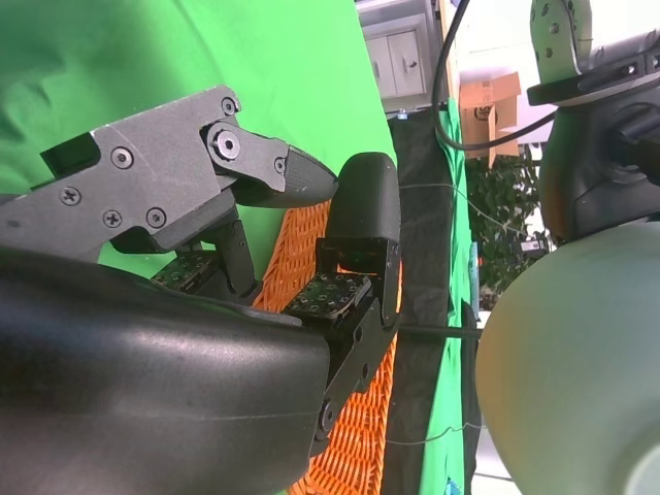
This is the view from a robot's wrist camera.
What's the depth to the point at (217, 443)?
I'd estimate 0.077 m.
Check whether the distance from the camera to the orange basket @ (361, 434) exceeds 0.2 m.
Yes.
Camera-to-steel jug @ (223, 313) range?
I don't see any steel jug in this image.
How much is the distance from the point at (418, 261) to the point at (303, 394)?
Roughly 0.940 m.
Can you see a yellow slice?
No.
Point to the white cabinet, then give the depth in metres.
(402, 57), 2.080 m
